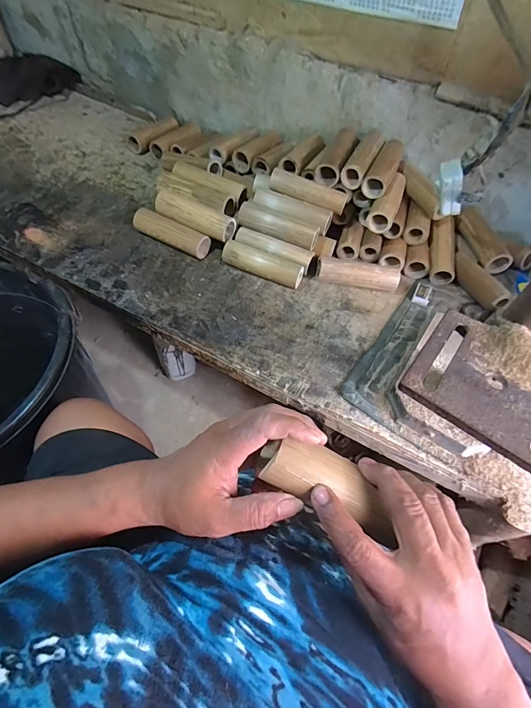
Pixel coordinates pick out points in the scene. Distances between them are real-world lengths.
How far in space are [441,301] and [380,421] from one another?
393mm

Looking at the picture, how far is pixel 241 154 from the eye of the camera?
925 mm

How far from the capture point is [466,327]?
0.44 meters

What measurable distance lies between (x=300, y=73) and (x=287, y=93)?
0.181 ft

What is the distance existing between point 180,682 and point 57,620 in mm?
75

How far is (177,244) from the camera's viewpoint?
0.80 meters

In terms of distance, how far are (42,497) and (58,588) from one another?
3.89 inches

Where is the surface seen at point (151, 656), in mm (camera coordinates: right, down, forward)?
(-62, 164, 192)

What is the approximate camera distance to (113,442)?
2.011ft

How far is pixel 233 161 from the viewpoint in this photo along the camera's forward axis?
95.1 centimetres

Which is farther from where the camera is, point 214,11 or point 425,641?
point 214,11

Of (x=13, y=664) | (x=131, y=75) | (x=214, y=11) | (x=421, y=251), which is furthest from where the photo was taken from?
(x=131, y=75)

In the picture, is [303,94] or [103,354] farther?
[103,354]

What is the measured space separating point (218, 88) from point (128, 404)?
99.3 centimetres

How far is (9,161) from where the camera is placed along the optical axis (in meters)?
0.97

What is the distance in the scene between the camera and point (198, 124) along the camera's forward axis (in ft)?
3.60

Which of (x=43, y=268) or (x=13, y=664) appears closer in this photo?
(x=13, y=664)

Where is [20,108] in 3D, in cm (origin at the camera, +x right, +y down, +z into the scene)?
(-79.6, -79.6, 114.8)

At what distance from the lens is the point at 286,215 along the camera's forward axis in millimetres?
791

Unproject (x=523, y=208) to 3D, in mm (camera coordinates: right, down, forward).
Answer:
(622, -351, 852)

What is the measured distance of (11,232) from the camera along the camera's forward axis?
2.705 ft

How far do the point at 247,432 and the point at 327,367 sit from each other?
0.43 m

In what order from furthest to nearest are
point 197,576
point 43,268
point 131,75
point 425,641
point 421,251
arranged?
point 131,75
point 421,251
point 43,268
point 197,576
point 425,641
